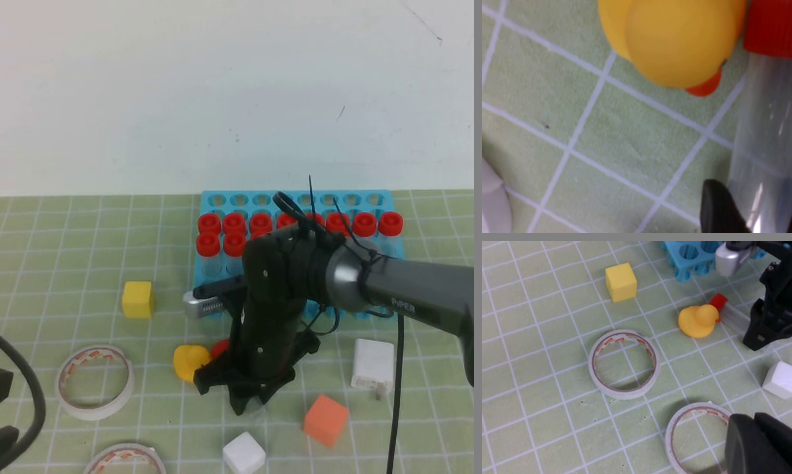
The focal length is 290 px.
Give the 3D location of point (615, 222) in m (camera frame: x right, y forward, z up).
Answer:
(-0.010, 0.157, -0.055)

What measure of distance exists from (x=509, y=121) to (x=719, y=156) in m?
0.103

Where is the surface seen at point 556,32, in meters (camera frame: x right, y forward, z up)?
(-0.033, 0.127, 0.038)

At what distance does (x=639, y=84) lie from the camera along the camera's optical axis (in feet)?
0.420

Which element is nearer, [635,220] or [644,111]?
[644,111]

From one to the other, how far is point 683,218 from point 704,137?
44 mm

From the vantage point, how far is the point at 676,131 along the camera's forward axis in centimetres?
13.0

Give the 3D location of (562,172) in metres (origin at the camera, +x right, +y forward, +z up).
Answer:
(-0.037, 0.153, -0.027)

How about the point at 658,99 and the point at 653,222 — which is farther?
the point at 653,222

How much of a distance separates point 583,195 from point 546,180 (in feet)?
0.071

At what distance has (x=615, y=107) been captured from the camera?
13.3 centimetres

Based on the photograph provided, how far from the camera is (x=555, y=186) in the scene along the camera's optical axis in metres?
0.157

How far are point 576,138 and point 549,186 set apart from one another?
0.035 metres

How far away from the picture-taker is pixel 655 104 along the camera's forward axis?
0.423 ft

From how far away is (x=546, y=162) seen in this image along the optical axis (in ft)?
0.501

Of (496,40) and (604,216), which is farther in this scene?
(604,216)

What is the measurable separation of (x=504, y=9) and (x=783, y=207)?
141mm

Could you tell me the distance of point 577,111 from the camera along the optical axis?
138 millimetres

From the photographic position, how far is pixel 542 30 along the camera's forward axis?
12.8 centimetres

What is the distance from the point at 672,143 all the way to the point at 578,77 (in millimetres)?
52

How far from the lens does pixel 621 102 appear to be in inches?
5.18
